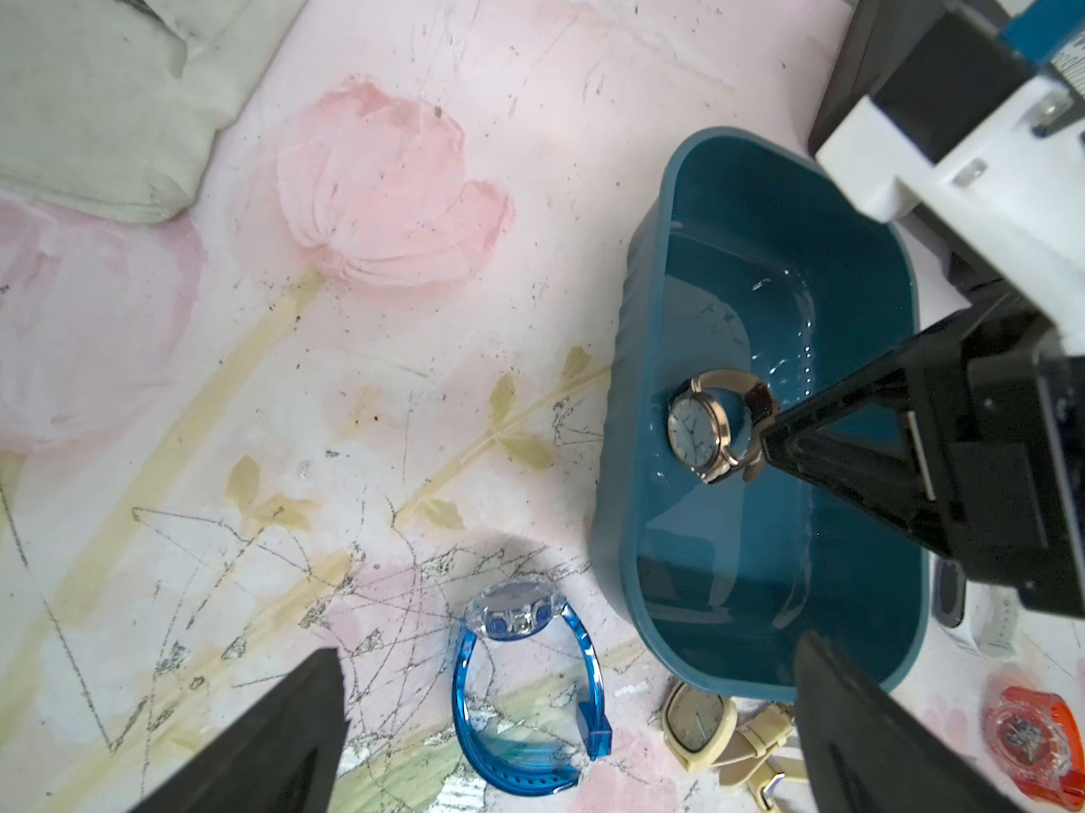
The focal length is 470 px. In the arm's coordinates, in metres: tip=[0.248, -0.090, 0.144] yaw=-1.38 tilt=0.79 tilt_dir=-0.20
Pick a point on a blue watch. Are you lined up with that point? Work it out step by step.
Blue watch: pixel (514, 609)
Spot straight below the gripper: (477, 603)
Gap right in the image ≈ 0.013 m
Gap up in the image ≈ -0.001 m
Image right, in the arm's axes = (cos(yaw), sin(yaw)) = (cos(-1.38), sin(-1.38)) = (0.190, -0.982)
Image up, in the arm's axes = (-sin(yaw), cos(yaw)) = (0.982, 0.190)
Move = gap right * image right + gap up * image up = 0.013 * (0.190, -0.982) + (-0.001) * (0.982, 0.190) = (0.001, -0.013) m
Goal = tip + move = (0.248, -0.090) + (0.001, -0.013) = (0.249, -0.103) m
Distance to move = sqrt(0.001^2 + (-0.013)^2) = 0.013 m
Lined up (within 0.02 m)? 0.013 < 0.02, so yes
